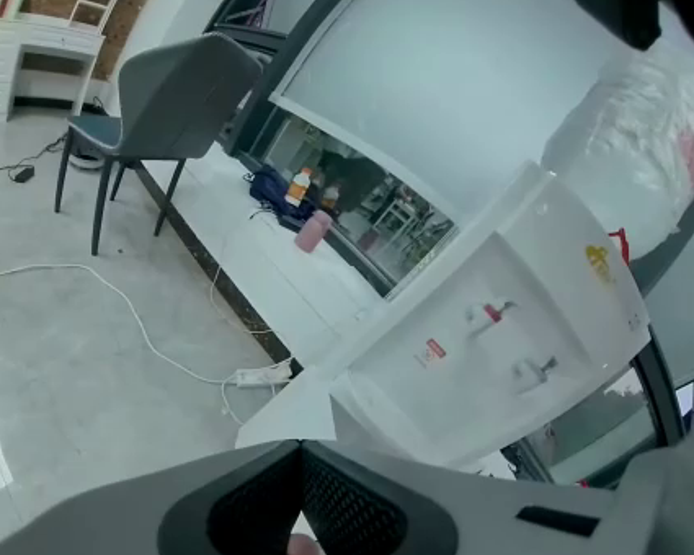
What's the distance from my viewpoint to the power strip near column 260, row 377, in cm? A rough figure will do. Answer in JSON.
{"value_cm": 73}
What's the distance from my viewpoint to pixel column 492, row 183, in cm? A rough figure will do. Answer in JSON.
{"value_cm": 88}
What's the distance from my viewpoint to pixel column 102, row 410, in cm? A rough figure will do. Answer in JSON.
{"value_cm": 35}
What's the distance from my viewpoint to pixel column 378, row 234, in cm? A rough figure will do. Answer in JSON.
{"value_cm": 118}
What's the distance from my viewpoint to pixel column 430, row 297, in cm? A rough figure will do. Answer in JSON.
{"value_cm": 34}
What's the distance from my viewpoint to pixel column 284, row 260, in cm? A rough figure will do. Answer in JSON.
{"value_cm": 81}
